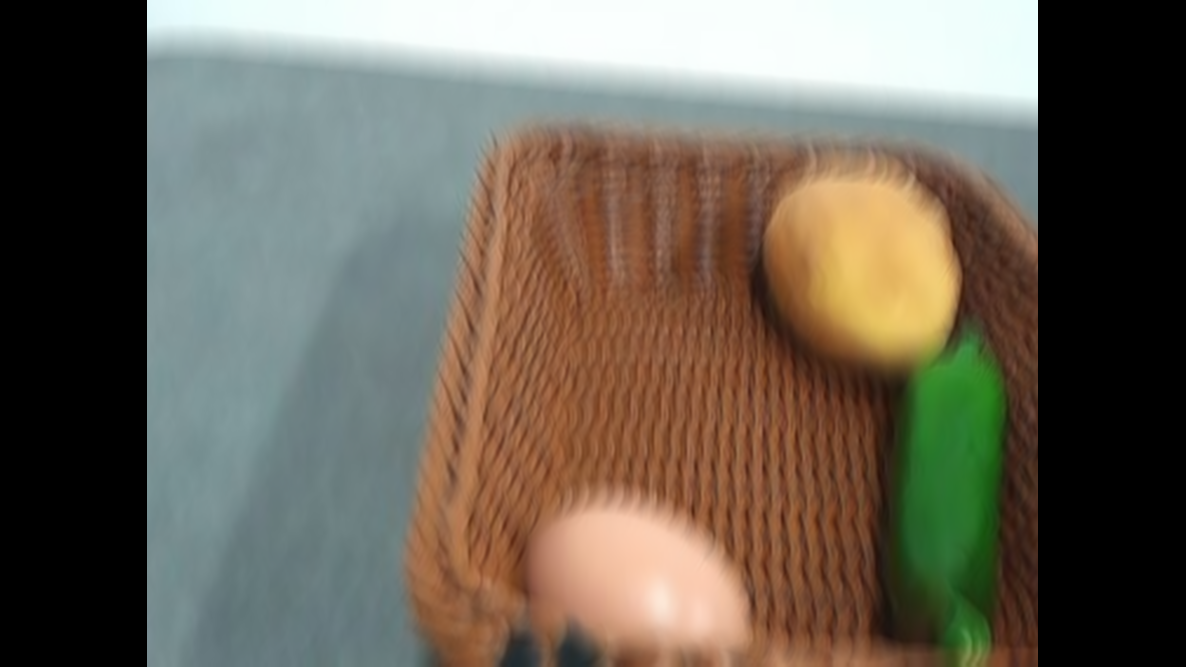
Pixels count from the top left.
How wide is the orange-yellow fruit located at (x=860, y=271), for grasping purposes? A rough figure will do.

7 cm.

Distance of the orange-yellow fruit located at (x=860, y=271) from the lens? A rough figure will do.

35 cm.

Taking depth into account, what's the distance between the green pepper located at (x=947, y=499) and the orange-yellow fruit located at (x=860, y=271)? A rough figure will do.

9 cm.

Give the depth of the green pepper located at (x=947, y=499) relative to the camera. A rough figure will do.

29 cm.

